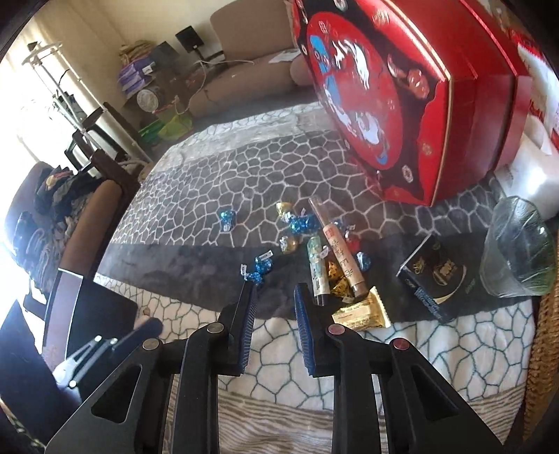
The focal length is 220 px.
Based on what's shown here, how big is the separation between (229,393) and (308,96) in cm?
102.5

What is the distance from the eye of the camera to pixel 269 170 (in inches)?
13.89

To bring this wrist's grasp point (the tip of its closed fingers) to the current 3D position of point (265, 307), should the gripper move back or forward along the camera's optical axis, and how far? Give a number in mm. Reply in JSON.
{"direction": "forward", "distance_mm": 100}

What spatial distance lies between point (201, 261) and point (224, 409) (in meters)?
0.21

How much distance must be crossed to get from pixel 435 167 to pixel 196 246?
322 millimetres

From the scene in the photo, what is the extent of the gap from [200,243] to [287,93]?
830mm

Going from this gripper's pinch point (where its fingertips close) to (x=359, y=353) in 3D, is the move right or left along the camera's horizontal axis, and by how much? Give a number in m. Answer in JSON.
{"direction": "right", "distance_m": 0.028}

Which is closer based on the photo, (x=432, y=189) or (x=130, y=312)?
(x=432, y=189)

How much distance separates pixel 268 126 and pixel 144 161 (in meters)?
1.22

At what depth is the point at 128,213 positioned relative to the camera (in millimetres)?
512

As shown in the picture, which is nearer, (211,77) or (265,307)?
(265,307)

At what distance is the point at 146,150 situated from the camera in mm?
1217

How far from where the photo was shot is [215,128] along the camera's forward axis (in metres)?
0.55

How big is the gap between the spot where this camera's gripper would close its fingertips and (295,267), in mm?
114

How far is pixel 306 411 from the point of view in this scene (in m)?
0.15

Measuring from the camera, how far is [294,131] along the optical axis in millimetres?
390

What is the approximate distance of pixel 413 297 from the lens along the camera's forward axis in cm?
16.8

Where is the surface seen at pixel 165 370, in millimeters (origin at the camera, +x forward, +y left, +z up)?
(61, 41, -53)

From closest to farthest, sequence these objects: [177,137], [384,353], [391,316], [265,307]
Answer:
[384,353], [391,316], [265,307], [177,137]

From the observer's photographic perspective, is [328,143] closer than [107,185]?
Yes

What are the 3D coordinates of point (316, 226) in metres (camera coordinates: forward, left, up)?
(0.253, -0.050, 0.007)

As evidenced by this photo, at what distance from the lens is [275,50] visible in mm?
981

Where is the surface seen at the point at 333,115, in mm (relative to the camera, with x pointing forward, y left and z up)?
(261, -83, 162)

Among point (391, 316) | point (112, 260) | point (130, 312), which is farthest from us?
point (112, 260)

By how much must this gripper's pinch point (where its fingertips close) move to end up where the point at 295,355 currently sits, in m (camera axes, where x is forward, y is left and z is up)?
(0.059, -0.020, -0.087)

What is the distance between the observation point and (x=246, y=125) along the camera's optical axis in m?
0.48

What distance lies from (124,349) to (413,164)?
269 mm
